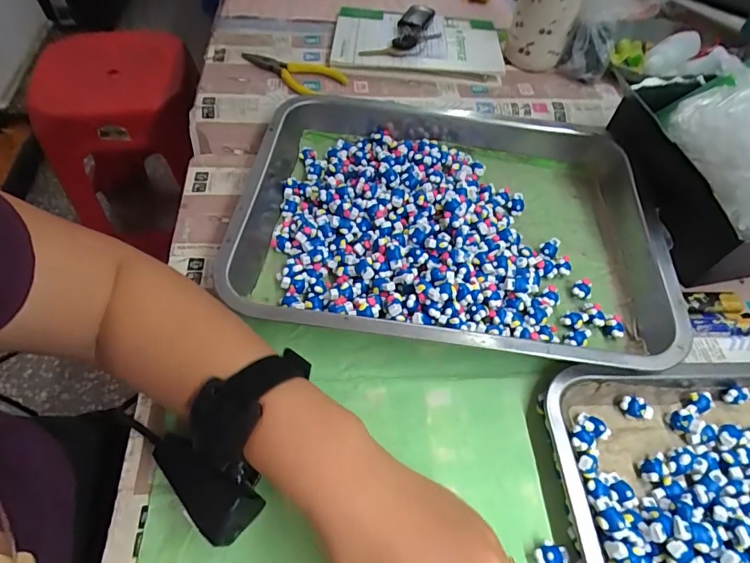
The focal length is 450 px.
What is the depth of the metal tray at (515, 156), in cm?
39.9
